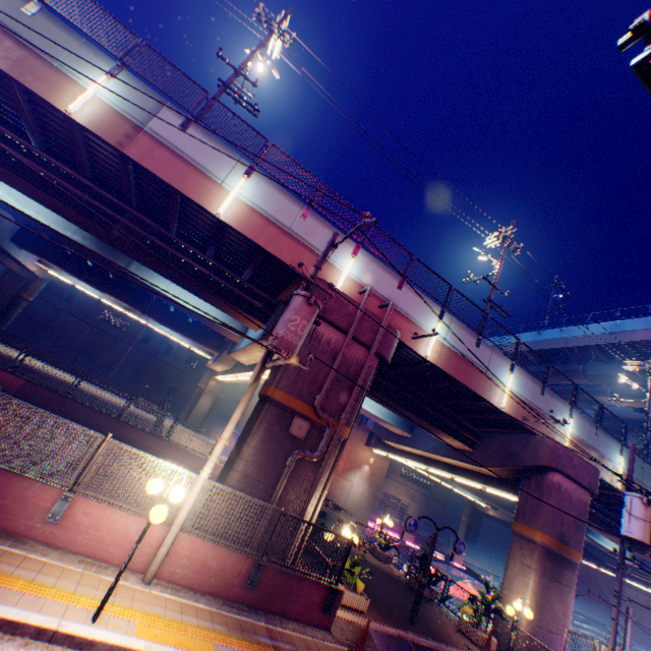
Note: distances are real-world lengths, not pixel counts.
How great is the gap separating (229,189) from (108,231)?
5.54 m

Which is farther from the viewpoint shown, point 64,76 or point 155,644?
point 64,76

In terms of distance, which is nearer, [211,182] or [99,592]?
[99,592]

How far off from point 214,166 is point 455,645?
1896 centimetres

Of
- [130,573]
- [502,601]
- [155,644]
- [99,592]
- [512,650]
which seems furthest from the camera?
[502,601]

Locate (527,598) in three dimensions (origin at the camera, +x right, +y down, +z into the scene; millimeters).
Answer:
(8539, 11550, 13766)

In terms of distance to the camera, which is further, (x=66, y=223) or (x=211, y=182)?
(x=66, y=223)

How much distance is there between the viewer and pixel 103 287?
87.9 ft

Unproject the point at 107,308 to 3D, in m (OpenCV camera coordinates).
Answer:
(-30.00, -2.31, 44.75)

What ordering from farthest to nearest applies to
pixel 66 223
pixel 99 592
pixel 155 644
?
pixel 66 223 > pixel 99 592 > pixel 155 644

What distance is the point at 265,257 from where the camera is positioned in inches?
517

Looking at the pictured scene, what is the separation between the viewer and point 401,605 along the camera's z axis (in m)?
12.9

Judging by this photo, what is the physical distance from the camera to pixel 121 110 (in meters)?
10.5

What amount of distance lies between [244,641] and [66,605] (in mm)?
3443

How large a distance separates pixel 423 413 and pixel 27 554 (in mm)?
16145

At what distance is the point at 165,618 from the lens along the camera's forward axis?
6.19 metres

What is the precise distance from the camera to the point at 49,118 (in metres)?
11.0

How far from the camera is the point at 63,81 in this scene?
9.94 m

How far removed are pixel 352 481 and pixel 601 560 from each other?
32.2 m

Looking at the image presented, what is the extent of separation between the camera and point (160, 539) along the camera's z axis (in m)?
7.36

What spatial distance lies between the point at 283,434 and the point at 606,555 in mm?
46318

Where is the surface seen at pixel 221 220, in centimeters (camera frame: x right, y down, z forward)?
(-365, -368, 1138)

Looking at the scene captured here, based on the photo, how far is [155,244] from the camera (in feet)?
44.3
